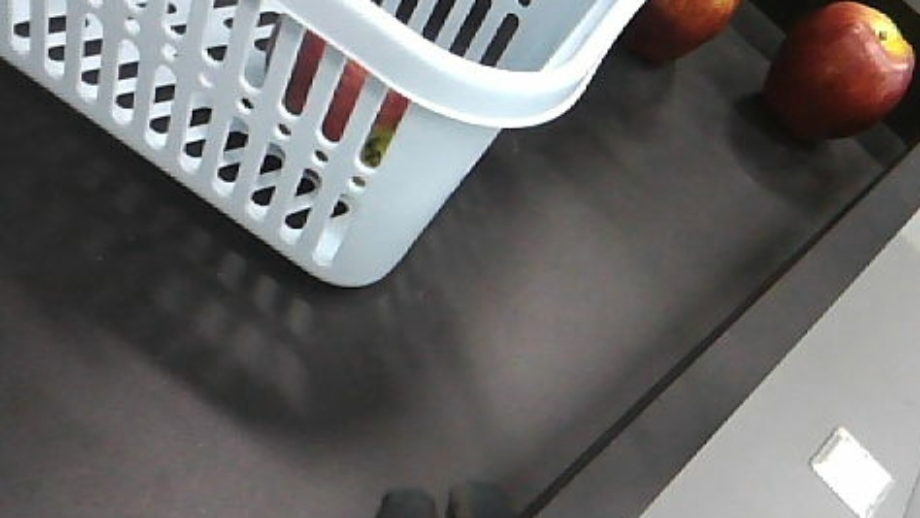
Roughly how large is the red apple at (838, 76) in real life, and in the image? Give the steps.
Real size ≈ 7.6 cm
Edges: (798, 22), (874, 123)
Size in the image = √((874 − 798)² + (123 − 22)²) = 126 px
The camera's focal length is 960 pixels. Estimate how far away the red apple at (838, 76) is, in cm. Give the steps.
Depth = focal length × real size / size in the image = 960 × 7.6 / 126 = 57.9 cm
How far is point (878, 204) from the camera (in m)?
0.483
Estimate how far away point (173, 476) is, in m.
0.335
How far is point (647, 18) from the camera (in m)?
0.561
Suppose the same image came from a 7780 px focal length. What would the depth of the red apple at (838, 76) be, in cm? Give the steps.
Depth = focal length × real size / size in the image = 7780 × 7.6 / 126 = 469.3 cm
